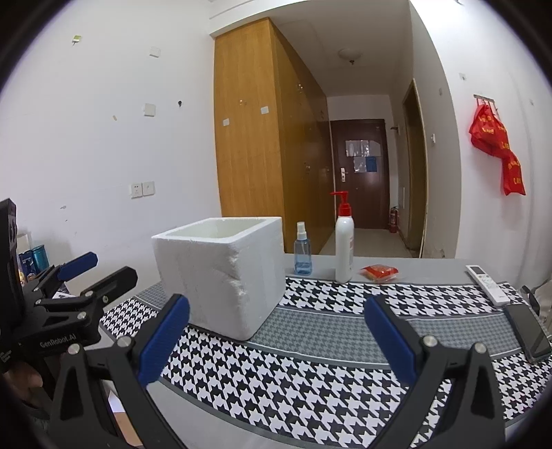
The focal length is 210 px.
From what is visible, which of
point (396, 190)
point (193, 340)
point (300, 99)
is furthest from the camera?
point (396, 190)

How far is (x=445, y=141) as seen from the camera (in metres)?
1.048

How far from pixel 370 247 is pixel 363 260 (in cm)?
242.7

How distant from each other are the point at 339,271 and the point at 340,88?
373.1 cm

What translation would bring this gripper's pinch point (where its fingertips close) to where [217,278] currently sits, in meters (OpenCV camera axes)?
(-0.080, 0.022, 0.142)

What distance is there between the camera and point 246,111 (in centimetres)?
145.5

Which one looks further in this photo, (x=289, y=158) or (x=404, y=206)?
(x=404, y=206)

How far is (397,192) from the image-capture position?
330.0cm

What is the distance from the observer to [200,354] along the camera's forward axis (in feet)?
0.869

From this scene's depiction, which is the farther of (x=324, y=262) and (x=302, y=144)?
(x=302, y=144)

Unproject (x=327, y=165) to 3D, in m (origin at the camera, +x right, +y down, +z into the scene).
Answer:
(0.838, -1.122, 3.238)

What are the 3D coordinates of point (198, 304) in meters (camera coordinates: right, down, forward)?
(-0.122, 0.108, 0.304)

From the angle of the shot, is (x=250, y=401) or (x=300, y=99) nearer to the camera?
(x=250, y=401)

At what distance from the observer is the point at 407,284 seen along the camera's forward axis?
0.395m

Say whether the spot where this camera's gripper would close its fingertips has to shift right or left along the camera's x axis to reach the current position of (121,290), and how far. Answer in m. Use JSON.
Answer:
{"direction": "left", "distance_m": 0.118}

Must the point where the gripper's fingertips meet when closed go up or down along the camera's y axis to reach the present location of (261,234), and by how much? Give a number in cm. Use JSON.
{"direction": "up", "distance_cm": 3.7}

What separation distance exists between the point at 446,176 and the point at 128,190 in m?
2.135

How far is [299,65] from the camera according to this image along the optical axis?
184.8cm

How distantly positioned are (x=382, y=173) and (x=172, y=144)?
340.1cm

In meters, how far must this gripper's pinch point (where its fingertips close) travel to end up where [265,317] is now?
0.238

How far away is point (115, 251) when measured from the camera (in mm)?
918

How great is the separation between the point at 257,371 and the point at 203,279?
14.7cm

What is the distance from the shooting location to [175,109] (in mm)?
1197

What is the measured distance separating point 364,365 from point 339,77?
11.525 feet

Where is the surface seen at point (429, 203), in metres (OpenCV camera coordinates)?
(1.452, -0.298, 1.601)

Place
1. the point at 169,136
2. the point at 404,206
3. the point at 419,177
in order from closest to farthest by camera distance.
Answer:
the point at 169,136, the point at 419,177, the point at 404,206

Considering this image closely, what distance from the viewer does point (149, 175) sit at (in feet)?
3.636
